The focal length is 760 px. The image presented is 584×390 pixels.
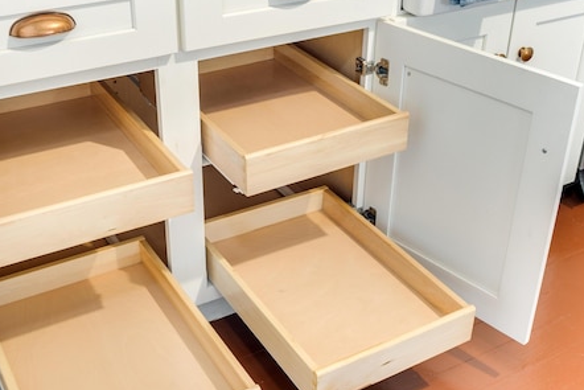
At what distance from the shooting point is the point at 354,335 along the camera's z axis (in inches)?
58.1

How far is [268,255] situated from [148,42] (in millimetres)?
584

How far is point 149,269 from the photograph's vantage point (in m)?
1.59

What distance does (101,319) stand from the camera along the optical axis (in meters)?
1.48

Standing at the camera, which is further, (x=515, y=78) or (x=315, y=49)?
(x=315, y=49)

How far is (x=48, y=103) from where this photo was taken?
1657 mm

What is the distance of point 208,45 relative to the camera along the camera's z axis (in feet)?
4.46

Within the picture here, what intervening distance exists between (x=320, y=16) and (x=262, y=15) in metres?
0.13

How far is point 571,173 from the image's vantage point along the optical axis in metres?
2.18

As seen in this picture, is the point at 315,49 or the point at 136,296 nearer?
the point at 136,296

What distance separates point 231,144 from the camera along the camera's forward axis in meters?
1.38

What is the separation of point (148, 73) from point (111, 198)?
40 centimetres

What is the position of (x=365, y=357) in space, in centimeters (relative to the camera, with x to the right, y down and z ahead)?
(13, 28, 132)

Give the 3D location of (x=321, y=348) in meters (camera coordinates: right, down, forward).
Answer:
(0.06, 0.29, 1.45)

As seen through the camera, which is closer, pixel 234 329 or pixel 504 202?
pixel 504 202

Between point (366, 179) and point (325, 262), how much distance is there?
0.23m

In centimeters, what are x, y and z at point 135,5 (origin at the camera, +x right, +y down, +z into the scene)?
(-26, -31, 126)

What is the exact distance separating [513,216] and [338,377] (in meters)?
0.44

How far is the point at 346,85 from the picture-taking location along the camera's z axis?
1.65 m

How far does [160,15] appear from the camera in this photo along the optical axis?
1290mm

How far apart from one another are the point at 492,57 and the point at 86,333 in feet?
2.96
